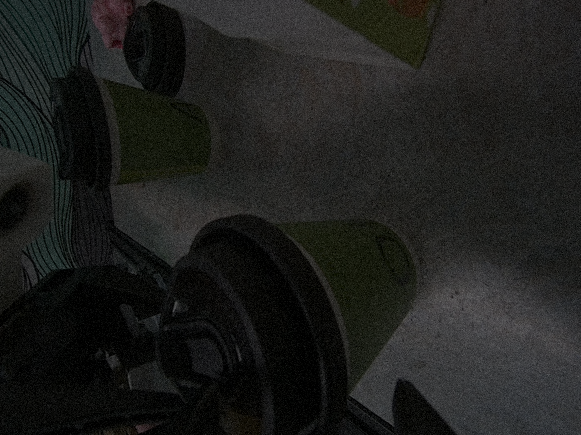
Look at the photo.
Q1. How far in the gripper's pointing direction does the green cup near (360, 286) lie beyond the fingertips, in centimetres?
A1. 2.6

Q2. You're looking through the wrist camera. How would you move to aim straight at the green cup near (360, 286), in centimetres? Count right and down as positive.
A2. (2.3, -2.4)

